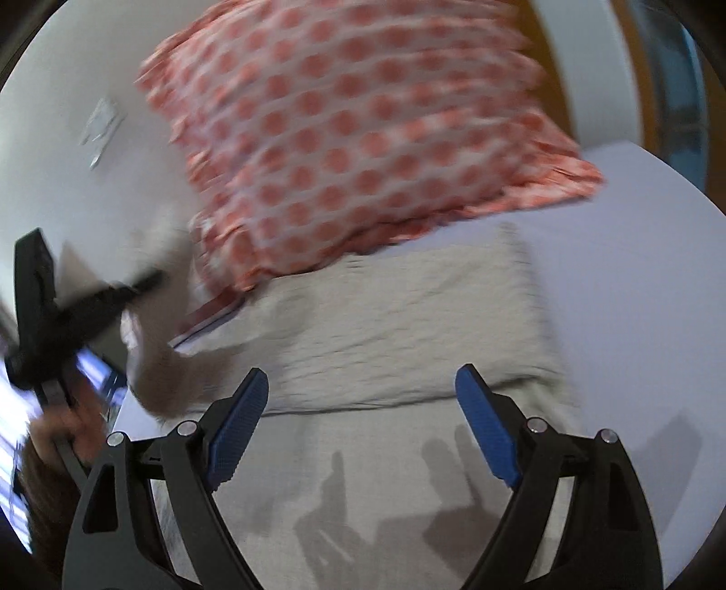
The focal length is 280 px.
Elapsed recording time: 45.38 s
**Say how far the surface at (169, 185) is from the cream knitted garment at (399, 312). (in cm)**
approximately 47.8 cm

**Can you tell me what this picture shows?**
A gripper with blue-padded fingers reaches over a bed where a cream cloth item lies in front of a pillow with red dots, while a hand holds another black device at the left.

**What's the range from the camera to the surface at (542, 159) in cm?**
approximately 26.8 cm

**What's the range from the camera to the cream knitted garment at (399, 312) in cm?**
approximately 24.9 cm

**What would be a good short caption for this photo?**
Gripper over a bed with cloth

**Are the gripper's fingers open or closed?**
The gripper's fingers are open.

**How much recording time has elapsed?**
The elapsed recording time is 45.38 s.

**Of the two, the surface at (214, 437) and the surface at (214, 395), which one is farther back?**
the surface at (214, 395)

